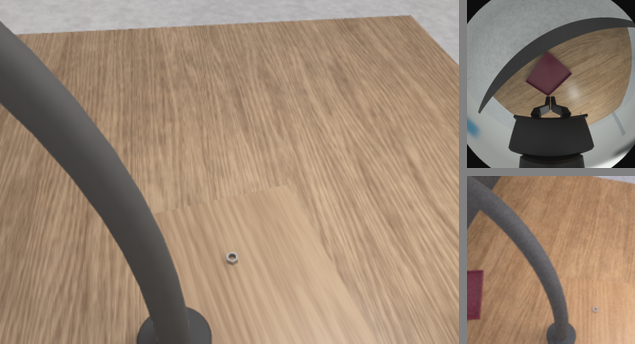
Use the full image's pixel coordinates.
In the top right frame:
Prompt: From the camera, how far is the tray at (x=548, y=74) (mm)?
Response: 307mm

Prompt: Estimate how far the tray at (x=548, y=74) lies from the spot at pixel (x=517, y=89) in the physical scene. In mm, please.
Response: 213mm

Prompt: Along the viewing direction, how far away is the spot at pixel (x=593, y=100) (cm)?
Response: 41.9cm

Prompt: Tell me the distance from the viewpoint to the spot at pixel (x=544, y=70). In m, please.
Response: 0.294m

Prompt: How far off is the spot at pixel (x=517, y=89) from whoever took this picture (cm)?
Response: 35.6cm

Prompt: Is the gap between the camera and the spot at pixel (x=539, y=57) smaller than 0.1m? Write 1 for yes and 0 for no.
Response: 0

